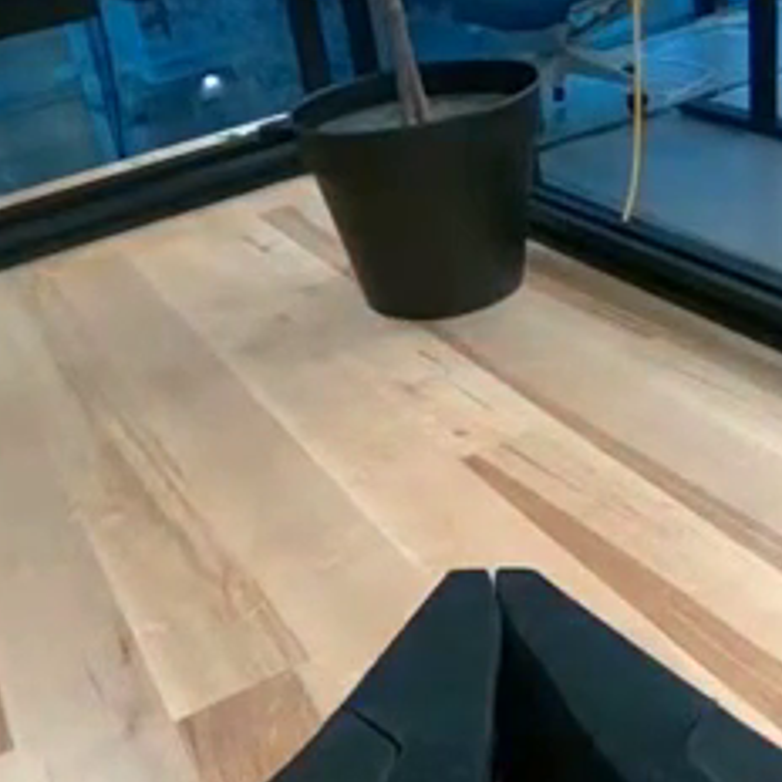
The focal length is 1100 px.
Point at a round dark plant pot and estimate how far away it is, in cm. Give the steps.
Pixel: (426, 187)
Edge pixels: (332, 208), (532, 175)
Size in pixels = √((532 - 332)² + (208 - 175)²) = 203 px
Real size ≈ 9.6 cm
Distance = focal length × real size / size in pixels = 1100 × 9.6 / 203 = 52.0 cm
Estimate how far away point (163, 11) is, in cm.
365.6
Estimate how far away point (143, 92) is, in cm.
371.3
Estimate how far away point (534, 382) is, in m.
0.471
